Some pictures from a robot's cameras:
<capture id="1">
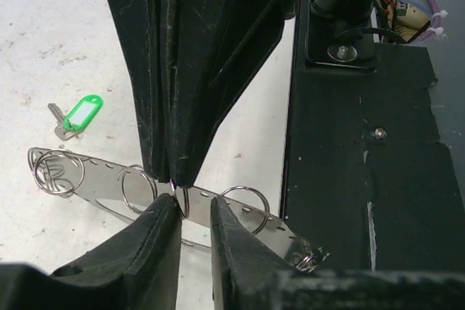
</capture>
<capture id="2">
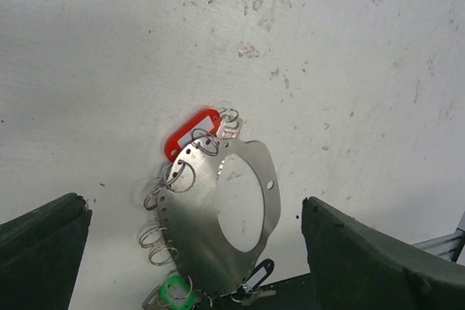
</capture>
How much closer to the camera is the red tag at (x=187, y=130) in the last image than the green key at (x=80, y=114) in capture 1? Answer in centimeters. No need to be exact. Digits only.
9
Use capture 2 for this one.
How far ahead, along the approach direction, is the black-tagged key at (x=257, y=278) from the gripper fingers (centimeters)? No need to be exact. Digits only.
6
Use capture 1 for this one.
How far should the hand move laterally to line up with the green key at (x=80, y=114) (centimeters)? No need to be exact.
left 11
